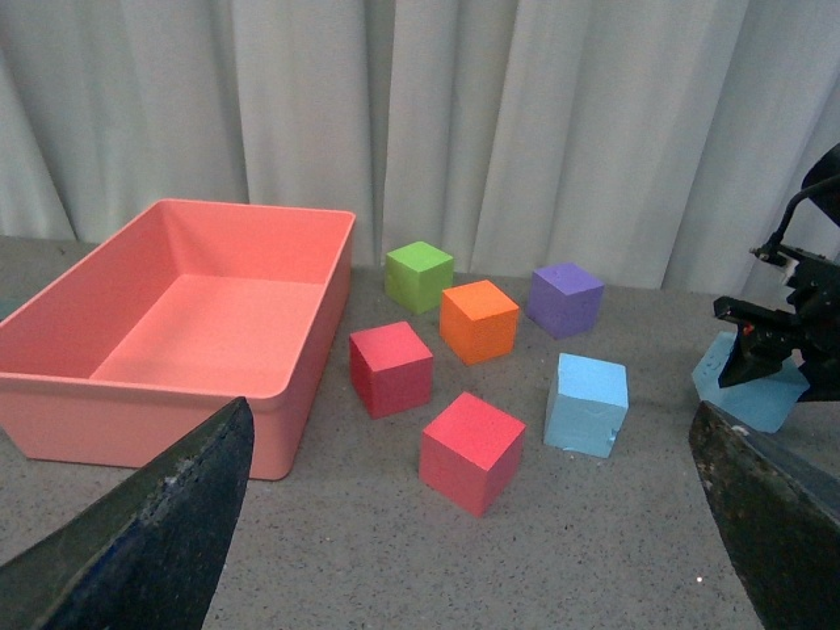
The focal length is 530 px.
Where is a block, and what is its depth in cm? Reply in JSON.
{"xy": [470, 445], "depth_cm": 39.3}
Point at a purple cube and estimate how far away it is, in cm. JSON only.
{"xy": [565, 301], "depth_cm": 58.4}
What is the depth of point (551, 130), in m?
0.607
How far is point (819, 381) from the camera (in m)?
0.414
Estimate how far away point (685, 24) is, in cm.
54.2
